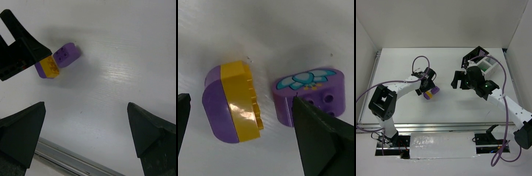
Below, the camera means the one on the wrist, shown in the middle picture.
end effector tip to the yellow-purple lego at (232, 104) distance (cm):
1.8
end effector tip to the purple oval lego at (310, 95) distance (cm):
5.8
